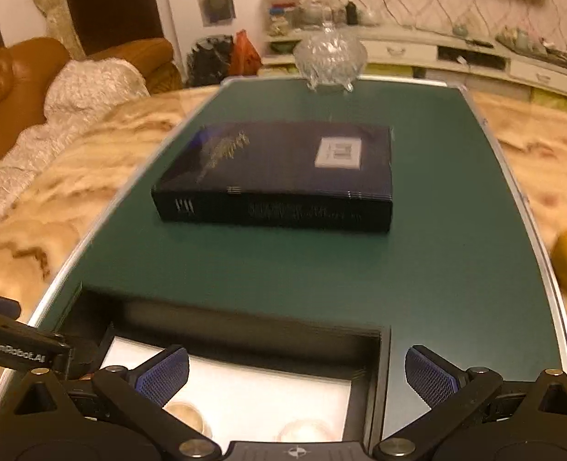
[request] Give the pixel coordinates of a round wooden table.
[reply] Not in frame
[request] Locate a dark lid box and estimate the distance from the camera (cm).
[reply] 282,175, 36.5cm
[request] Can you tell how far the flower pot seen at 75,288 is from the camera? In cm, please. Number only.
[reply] Not in view
